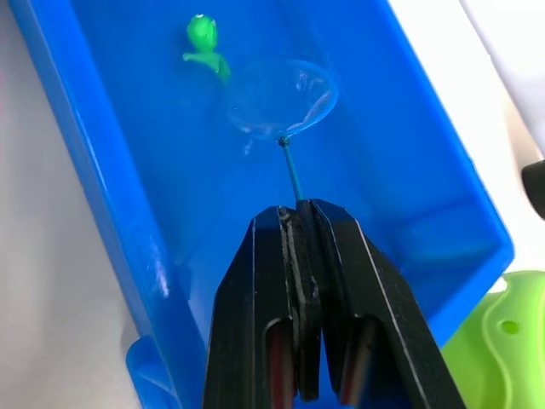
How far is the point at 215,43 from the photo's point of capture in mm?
191

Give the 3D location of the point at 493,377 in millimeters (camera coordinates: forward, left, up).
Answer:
(185, -124, -98)

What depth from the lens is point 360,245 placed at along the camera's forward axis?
0.068m

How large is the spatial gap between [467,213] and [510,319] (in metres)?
0.064

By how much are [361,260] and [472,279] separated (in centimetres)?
15.9

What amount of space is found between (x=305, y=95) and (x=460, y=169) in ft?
0.341

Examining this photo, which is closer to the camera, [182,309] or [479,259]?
[182,309]

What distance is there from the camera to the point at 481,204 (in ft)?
0.656

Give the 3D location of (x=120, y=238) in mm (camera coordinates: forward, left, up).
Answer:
(90, 41, -10)

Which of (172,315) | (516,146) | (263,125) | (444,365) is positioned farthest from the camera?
(516,146)

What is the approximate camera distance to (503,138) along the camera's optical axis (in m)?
0.446

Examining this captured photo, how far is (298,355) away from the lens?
62mm

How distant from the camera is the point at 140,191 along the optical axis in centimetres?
9.7

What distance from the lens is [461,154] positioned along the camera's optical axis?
199 millimetres

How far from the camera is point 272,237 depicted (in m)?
0.072

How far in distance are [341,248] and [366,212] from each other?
0.175m

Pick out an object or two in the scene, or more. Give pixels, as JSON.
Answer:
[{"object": "small clear round net", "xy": [280, 95]}]

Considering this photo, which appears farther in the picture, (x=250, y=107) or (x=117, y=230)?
(x=250, y=107)
